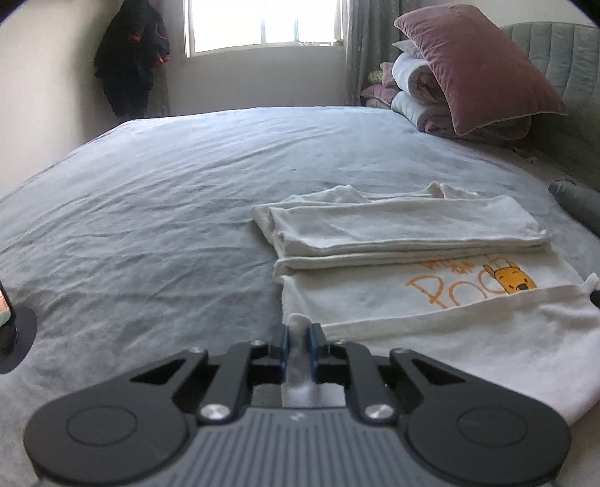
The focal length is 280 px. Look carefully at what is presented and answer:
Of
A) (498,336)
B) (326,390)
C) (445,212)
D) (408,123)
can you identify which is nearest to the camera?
(326,390)

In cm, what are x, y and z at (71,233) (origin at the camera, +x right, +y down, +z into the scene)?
(-31.1, -4.0, 29.0)

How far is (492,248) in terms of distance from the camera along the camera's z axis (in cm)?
23.0

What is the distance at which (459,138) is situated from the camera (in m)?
0.72

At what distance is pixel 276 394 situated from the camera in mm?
134

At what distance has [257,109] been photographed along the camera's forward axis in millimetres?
1162

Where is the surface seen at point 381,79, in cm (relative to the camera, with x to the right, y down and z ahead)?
(57.8, -126.8, 157.2)

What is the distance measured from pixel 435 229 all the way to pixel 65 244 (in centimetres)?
44.5

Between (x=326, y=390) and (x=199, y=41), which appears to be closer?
(x=326, y=390)

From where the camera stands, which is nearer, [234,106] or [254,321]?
[254,321]

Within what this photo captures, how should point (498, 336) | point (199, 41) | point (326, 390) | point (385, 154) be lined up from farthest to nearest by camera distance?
point (199, 41) > point (385, 154) > point (498, 336) > point (326, 390)

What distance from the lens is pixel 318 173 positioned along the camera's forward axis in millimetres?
414

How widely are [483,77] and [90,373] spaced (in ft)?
3.13

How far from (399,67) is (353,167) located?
32.79 inches

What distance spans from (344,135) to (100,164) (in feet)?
2.19

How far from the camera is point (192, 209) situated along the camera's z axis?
0.32m

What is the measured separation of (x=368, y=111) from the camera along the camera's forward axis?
1.12 meters

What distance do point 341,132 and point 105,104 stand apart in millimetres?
2160

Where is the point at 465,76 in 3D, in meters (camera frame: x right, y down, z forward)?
(0.472, -0.522, 0.546)

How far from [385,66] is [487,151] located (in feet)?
4.24

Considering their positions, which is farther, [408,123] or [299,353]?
[408,123]

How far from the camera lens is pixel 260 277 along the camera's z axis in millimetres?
219

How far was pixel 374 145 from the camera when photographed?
1.869 feet
